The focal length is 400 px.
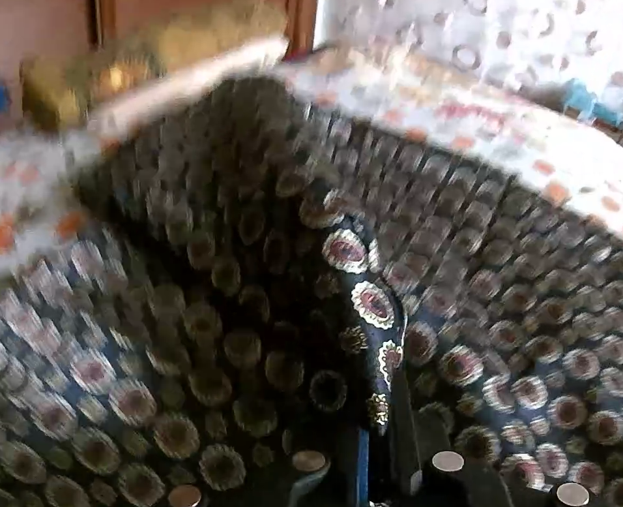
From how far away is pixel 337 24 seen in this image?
1991 mm

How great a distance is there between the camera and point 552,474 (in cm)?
12.0

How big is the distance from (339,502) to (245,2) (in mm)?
493

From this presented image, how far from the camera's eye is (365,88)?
3.590 feet

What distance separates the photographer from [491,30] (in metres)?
1.564

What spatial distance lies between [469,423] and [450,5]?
203.0cm

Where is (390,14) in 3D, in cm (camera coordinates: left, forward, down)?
(-34.8, 179.9, -123.0)

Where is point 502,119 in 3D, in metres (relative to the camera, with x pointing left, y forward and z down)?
(-0.543, 1.056, -0.406)

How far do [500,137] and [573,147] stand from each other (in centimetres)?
25.3

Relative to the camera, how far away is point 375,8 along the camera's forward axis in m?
1.820

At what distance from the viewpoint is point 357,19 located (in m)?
1.913

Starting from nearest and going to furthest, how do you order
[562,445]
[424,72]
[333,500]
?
[333,500] < [562,445] < [424,72]

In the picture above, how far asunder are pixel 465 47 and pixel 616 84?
0.746 m

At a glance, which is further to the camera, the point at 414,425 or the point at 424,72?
the point at 424,72

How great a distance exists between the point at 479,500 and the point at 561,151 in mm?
1154

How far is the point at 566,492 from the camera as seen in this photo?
55 mm

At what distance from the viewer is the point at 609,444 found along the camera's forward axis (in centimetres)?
12.1

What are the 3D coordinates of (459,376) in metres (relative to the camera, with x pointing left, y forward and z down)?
(-0.043, 0.110, 0.036)

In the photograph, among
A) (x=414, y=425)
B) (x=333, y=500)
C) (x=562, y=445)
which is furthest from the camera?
(x=562, y=445)

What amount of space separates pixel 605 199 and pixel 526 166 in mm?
219

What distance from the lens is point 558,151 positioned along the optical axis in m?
0.947

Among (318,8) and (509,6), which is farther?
(318,8)

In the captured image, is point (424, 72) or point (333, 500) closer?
point (333, 500)
